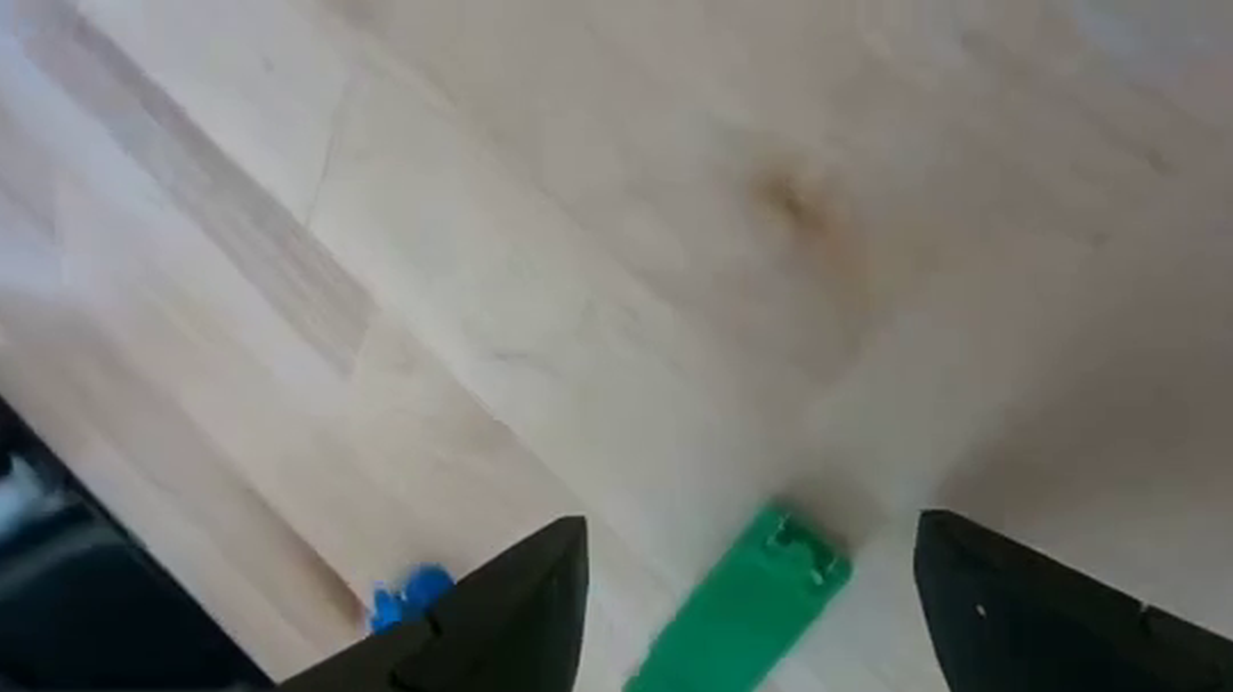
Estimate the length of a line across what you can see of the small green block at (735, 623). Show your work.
Real size ≈ 1.7 cm
Edge pixels: (695, 589), (780, 661)
Size in the image = √((780 − 695)² + (661 − 589)²) = 111 px
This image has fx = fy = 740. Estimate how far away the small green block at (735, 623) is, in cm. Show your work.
Depth = focal length × real size ÷ size in the image = 740 × 1.7 ÷ 111 = 11.3 cm
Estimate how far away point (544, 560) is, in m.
0.087
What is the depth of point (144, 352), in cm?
21.8
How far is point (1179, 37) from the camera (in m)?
0.076
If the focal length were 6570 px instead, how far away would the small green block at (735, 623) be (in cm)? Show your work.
Depth = focal length × real size ÷ size in the image = 6570 × 1.7 ÷ 111 = 100.6 cm
